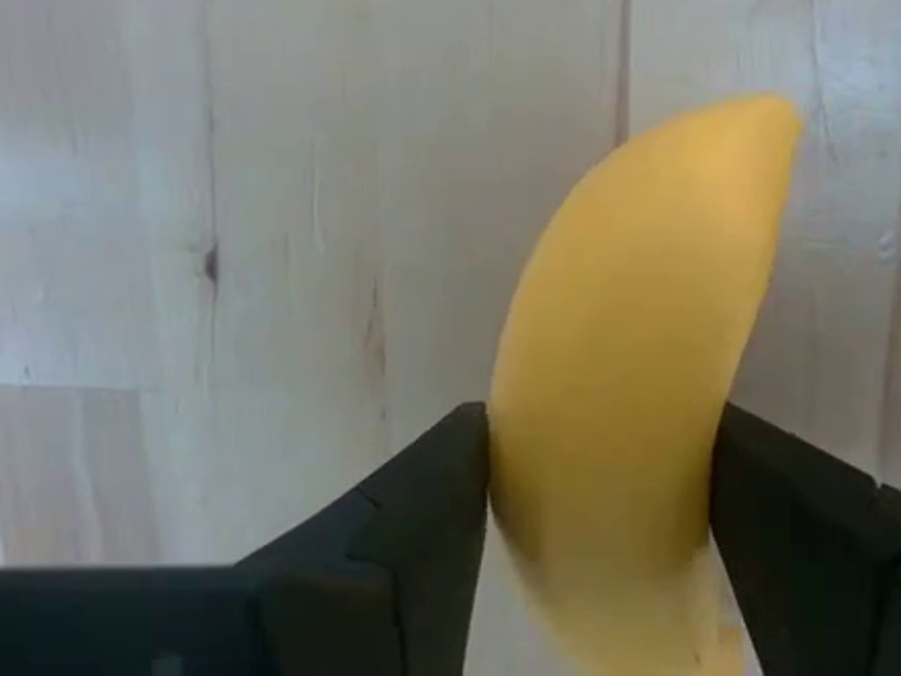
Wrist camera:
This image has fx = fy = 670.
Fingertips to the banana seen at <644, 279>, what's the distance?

Approx. 3.3 cm.

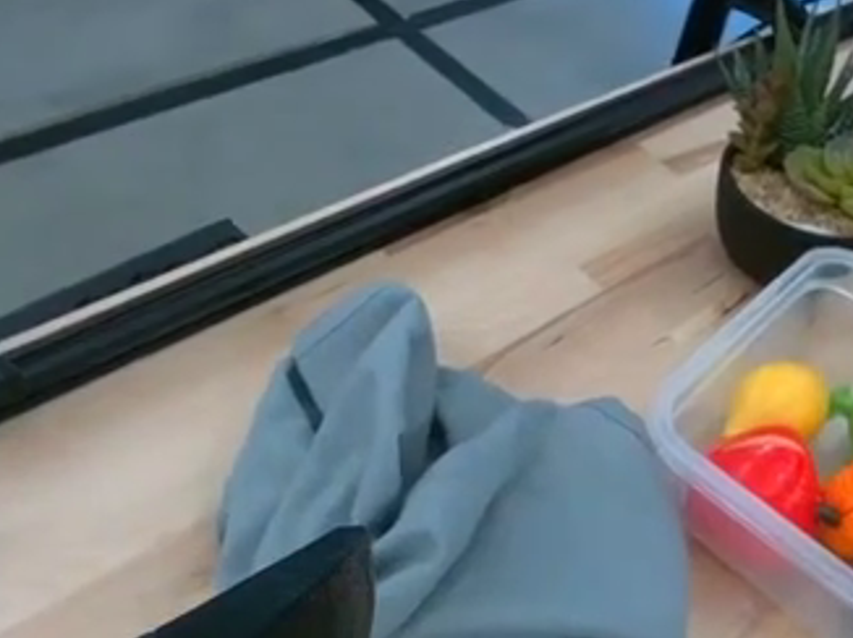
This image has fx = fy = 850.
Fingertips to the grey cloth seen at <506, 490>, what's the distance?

Approx. 23.4 cm.

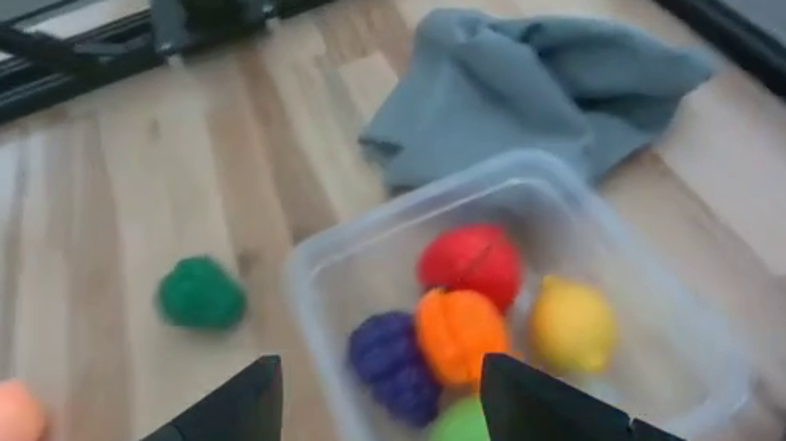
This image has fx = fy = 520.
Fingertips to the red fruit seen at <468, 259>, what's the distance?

Approx. 18.8 cm.

